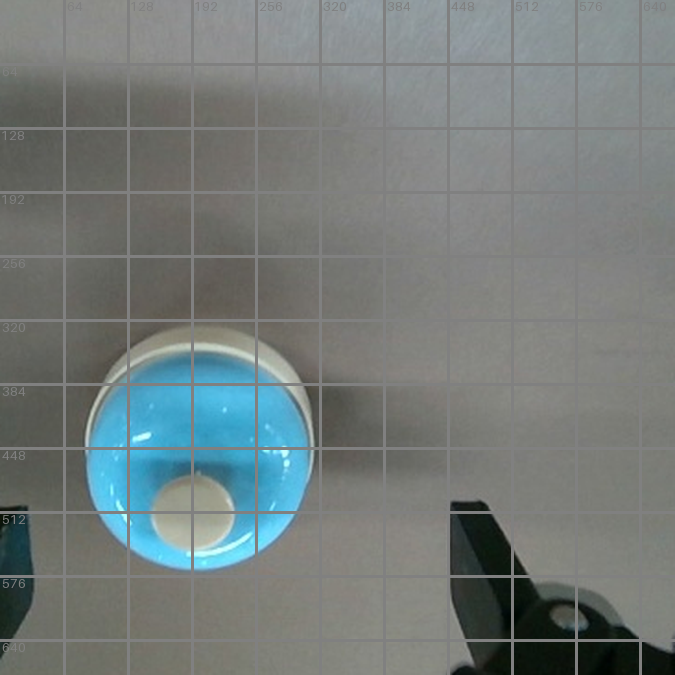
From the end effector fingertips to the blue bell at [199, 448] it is 0.019 meters.
